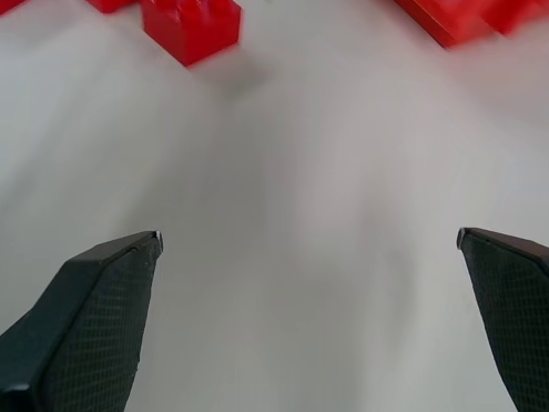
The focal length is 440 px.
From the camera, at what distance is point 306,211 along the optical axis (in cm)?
16.5

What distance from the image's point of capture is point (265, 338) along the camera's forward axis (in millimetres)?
136

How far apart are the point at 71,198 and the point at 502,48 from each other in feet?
0.758

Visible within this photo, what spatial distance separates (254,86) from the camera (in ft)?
0.649

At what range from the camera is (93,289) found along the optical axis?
2.72 inches

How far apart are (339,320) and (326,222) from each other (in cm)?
3.7

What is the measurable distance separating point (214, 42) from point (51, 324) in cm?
16.2

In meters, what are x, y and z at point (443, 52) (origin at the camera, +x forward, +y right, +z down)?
(0.228, 0.089, -0.081)

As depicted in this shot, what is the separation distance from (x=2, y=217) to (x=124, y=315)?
9.4 cm

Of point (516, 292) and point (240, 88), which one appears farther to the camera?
point (240, 88)

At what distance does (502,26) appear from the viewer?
8.86 inches

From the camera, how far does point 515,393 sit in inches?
2.99

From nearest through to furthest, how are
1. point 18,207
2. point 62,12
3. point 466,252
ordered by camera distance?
point 466,252
point 18,207
point 62,12

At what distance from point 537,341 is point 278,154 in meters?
0.124

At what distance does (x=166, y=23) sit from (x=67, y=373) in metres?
0.162

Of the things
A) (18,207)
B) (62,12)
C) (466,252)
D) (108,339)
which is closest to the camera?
(108,339)

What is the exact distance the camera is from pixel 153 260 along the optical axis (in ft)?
0.324

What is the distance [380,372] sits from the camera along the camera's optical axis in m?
0.134

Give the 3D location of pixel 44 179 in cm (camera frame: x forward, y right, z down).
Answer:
(15.9, -8.2, -1.0)

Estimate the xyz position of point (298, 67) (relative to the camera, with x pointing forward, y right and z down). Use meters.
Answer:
(0.208, 0.012, -0.066)

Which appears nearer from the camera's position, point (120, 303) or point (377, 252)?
point (120, 303)

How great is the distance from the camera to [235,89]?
7.67 inches
